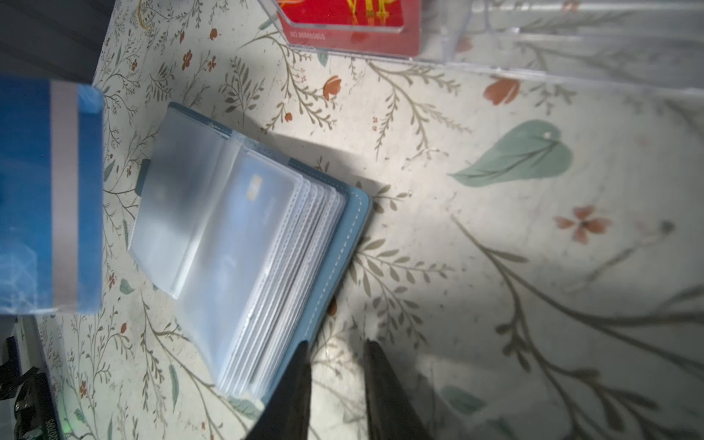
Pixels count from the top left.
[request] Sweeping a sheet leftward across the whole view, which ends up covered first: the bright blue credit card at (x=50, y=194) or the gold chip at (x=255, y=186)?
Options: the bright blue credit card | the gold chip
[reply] the gold chip
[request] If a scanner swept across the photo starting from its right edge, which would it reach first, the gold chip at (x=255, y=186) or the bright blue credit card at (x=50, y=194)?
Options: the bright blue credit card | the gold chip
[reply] the gold chip
